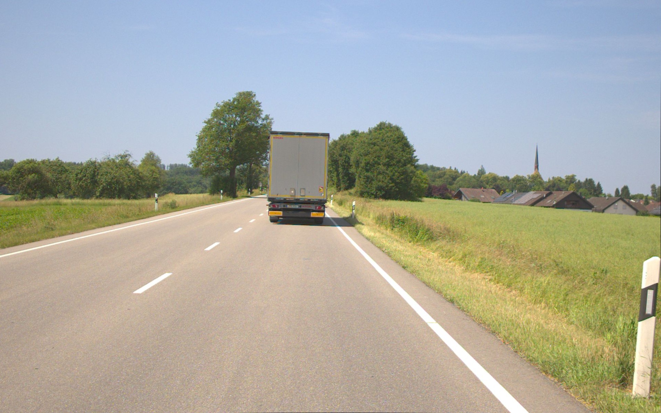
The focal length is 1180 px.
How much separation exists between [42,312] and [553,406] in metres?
7.65

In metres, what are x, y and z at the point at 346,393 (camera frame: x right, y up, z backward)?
(0.13, -1.42, -8.82)

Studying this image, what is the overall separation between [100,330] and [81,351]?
1554 millimetres

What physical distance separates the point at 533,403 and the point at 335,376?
1.87m

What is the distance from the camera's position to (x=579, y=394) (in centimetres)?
903

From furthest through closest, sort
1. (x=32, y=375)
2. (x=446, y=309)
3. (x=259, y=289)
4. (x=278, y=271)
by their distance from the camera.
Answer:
(x=278, y=271) → (x=259, y=289) → (x=446, y=309) → (x=32, y=375)

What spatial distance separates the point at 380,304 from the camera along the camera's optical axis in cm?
1589

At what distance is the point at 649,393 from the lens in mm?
8856

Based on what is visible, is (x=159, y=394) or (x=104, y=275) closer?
(x=159, y=394)

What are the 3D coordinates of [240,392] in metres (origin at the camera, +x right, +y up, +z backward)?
(-0.66, -1.42, -8.88)

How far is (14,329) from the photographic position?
12.4 metres

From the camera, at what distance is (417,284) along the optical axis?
19.3 metres

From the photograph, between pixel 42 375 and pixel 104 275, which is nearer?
pixel 42 375

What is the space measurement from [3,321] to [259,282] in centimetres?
641

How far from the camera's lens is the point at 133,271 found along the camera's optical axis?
20.9 meters

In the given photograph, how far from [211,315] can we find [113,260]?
1004 cm

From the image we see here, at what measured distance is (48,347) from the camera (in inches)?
438

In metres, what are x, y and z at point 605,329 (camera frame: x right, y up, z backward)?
(3.73, -1.70, -15.90)

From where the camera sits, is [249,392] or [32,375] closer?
[249,392]

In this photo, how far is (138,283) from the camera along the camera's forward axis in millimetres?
18341

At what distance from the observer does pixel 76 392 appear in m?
8.69

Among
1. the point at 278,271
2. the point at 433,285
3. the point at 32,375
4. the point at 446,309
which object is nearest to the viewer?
the point at 32,375

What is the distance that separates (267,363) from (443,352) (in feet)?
6.01
